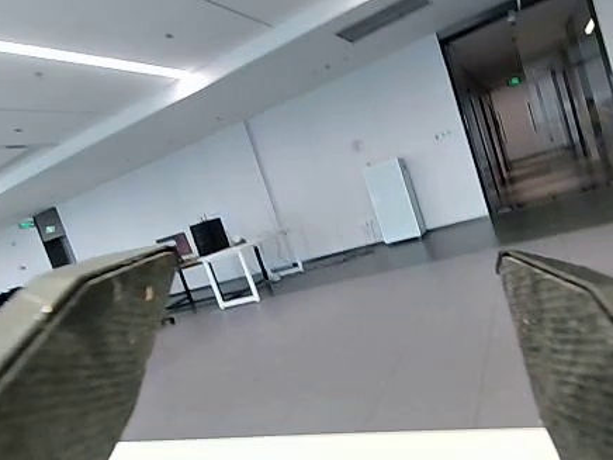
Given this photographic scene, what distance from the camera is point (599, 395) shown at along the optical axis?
0.061m

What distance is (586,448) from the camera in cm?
6.4

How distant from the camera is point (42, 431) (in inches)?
2.50

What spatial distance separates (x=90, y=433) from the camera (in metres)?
0.073

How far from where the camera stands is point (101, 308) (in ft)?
0.249

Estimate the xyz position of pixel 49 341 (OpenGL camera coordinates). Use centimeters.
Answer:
(-3.7, -1.6, -6.5)

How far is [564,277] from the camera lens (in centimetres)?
7.0

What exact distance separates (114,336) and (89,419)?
0.044ft

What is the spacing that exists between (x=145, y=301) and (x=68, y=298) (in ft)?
0.064

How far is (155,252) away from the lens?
0.093 meters

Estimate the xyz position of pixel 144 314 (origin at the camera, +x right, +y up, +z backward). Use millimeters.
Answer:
(-32, -17, -88)

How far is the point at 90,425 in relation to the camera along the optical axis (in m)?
0.073

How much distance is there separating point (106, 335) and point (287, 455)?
568 millimetres

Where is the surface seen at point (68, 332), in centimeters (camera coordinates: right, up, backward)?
(-3.6, -1.6, -6.9)

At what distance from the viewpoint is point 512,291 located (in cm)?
8.6
